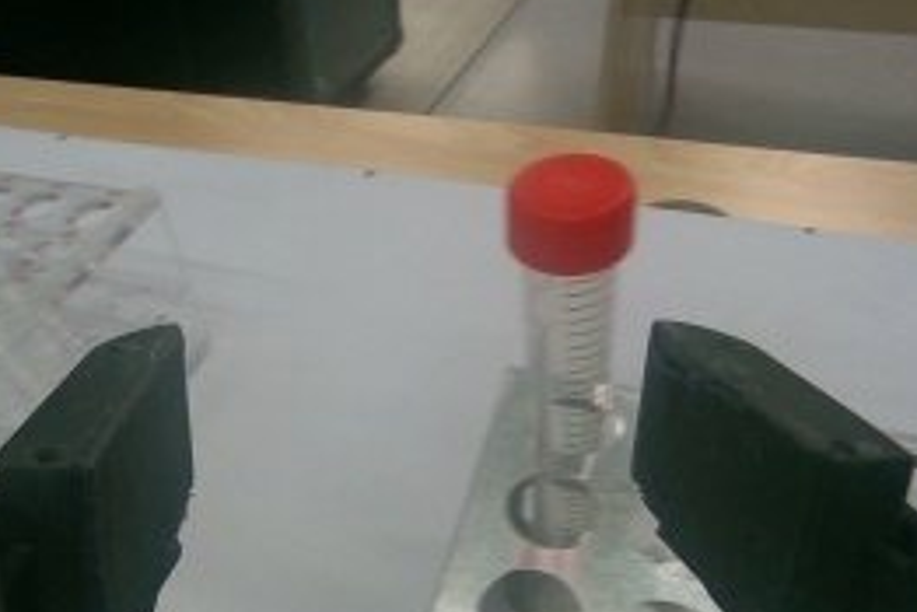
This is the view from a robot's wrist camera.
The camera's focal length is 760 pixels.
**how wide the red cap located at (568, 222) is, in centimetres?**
1.9 centimetres.

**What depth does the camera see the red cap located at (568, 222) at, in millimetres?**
119 millimetres.

